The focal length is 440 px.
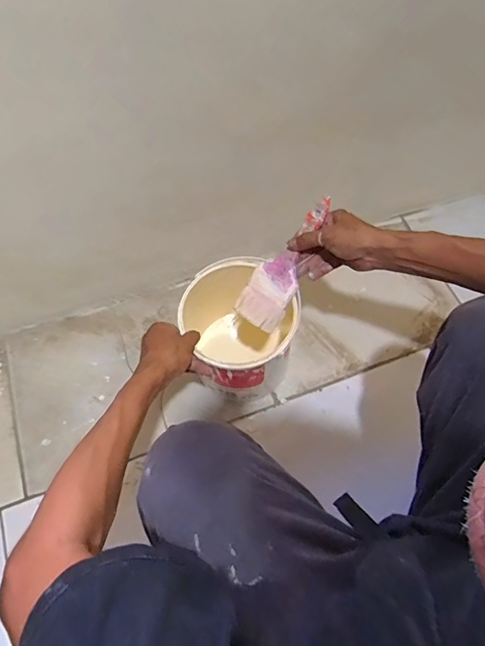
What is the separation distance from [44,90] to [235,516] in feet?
1.685

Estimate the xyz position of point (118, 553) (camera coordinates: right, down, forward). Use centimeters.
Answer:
(-9.2, 17.0, 32.2)

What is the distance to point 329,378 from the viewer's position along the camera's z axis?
30.64 inches

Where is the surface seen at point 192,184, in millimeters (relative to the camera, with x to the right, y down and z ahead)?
(-79, -219, 689)

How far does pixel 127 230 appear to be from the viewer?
0.732 metres

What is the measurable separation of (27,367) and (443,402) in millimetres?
694

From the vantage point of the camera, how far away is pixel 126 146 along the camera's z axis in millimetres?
600

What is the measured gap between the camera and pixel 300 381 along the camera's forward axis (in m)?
0.774

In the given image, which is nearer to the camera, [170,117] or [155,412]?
[170,117]

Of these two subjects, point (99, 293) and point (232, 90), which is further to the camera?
point (99, 293)

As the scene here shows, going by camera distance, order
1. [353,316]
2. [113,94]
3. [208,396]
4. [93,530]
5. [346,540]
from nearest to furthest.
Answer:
1. [93,530]
2. [346,540]
3. [113,94]
4. [208,396]
5. [353,316]

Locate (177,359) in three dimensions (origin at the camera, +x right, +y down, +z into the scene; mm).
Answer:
(-82, 47, 553)

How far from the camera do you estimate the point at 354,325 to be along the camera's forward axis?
0.823 meters

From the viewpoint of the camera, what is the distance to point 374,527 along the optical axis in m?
0.465

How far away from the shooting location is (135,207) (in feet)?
2.294

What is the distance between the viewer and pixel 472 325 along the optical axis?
43.7 centimetres

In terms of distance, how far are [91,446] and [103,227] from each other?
0.413 metres

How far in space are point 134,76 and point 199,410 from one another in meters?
0.507

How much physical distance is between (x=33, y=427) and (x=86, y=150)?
47.0cm

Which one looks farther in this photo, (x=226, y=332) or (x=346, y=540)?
(x=226, y=332)

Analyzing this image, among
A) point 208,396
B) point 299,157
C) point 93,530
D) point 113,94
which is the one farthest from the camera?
point 208,396

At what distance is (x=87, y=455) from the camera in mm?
405

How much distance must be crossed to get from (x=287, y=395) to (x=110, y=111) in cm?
51.3
